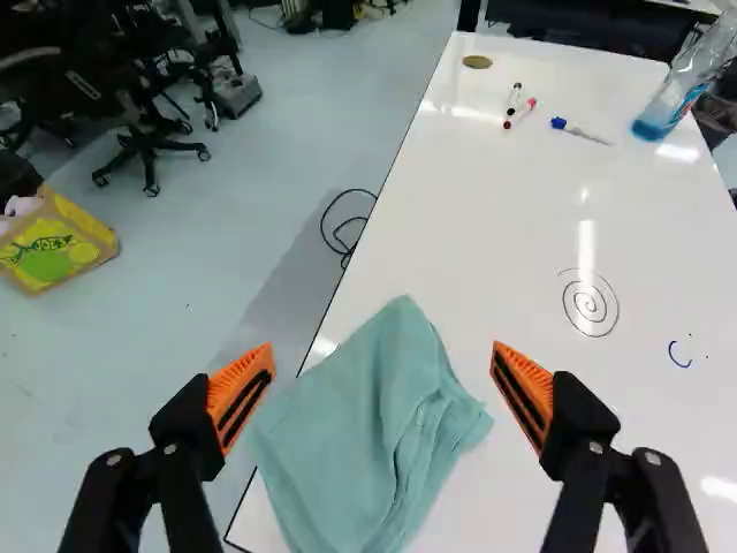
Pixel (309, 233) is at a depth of 143.0 cm.
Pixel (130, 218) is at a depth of 149.9 cm.
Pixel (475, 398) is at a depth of 28.9 cm.
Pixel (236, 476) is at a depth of 92.7 cm.
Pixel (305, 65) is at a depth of 237.2 cm.
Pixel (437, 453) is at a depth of 26.3 cm.
